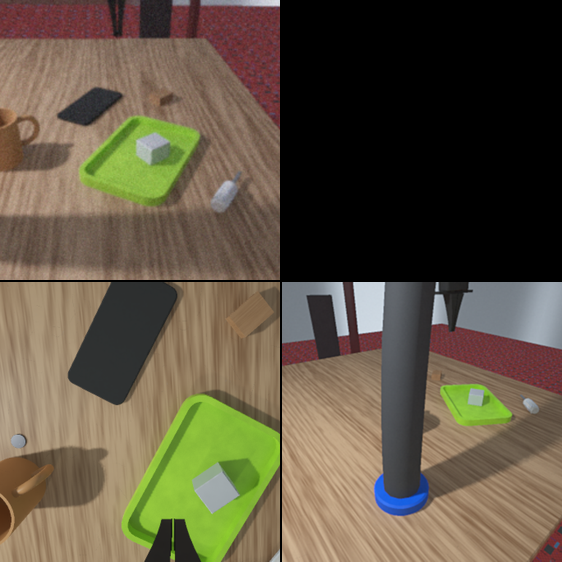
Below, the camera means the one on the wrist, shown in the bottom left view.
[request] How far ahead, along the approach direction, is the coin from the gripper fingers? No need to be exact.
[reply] 186 mm
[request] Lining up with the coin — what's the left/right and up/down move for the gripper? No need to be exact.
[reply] left: 199 mm; up: 4 mm
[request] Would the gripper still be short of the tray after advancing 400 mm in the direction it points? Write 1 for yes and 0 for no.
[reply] 0
